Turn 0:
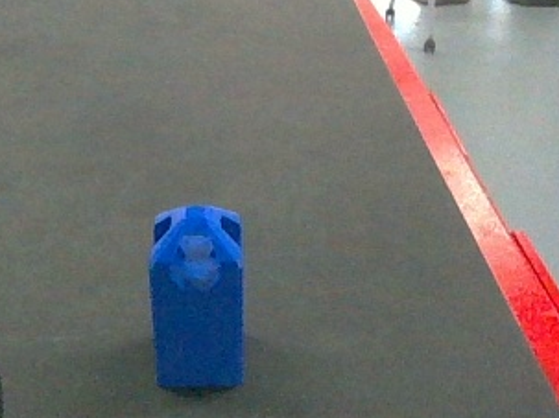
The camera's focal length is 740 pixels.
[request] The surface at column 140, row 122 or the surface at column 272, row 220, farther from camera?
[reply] surface at column 140, row 122
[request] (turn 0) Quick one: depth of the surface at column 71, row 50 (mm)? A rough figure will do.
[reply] 889
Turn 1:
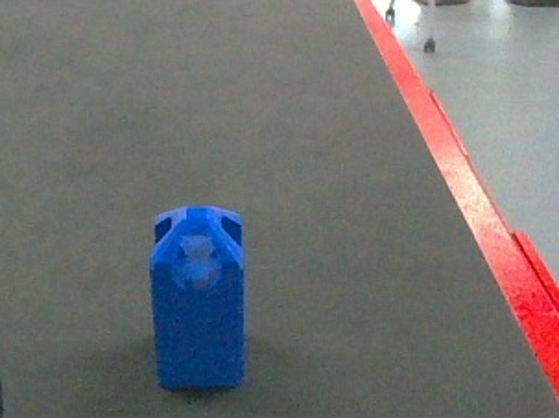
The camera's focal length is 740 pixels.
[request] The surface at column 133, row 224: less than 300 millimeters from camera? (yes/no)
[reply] no
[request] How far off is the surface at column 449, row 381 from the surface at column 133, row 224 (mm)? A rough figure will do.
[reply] 255
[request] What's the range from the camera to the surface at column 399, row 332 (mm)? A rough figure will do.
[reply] 443
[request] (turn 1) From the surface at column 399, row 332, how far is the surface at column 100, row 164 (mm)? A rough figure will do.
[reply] 314
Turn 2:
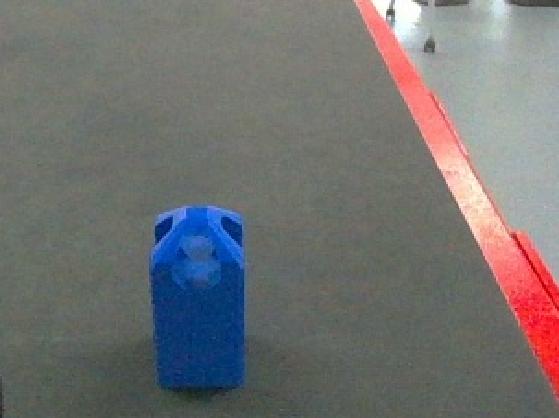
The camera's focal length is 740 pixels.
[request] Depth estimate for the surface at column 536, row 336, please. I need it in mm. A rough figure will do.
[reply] 449
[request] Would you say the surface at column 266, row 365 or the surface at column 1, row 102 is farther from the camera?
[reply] surface at column 1, row 102
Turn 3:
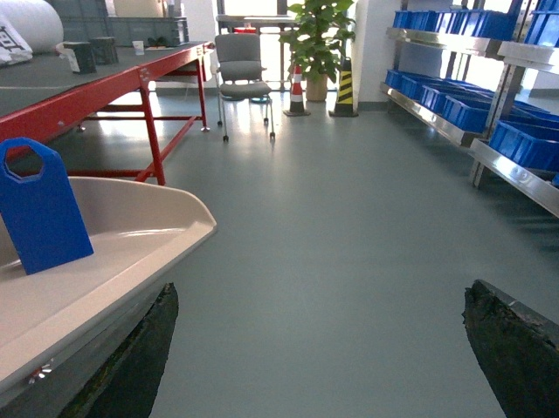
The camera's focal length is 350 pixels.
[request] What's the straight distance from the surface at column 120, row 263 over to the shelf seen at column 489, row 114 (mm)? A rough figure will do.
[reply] 2632
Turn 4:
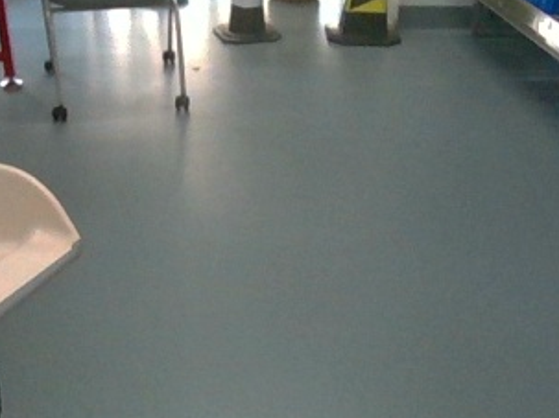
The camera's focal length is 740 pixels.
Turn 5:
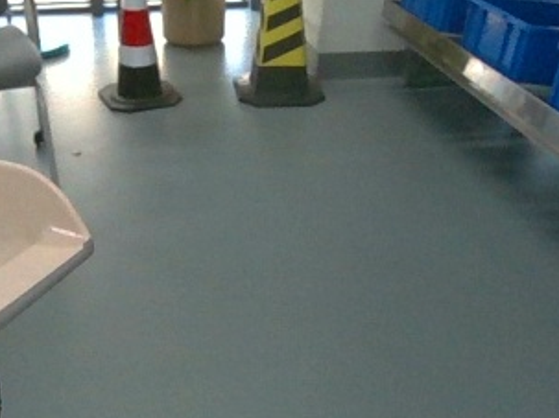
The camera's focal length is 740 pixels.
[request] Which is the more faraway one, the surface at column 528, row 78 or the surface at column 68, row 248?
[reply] surface at column 528, row 78
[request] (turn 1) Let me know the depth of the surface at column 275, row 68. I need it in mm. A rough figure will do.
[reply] 851
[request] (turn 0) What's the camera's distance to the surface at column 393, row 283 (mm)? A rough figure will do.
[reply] 489
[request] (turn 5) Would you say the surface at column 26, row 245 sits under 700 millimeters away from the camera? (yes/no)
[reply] yes
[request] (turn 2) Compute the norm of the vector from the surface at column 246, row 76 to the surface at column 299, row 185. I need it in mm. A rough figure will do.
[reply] 264
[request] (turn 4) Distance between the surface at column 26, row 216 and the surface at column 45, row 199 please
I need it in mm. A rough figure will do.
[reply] 18
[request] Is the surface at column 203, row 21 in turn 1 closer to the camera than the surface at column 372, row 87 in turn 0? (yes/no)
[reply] no
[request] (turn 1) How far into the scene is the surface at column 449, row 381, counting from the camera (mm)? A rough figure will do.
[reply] 408
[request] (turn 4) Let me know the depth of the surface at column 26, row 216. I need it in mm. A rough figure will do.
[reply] 287
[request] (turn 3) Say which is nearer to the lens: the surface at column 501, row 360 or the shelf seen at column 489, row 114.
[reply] surface at column 501, row 360
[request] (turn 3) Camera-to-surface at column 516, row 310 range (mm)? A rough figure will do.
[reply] 83
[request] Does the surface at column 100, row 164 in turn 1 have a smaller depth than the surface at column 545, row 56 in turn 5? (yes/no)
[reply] yes
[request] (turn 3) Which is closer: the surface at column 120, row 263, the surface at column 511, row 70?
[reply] surface at column 120, row 263
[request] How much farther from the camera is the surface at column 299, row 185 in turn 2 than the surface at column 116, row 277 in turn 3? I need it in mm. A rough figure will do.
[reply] 380
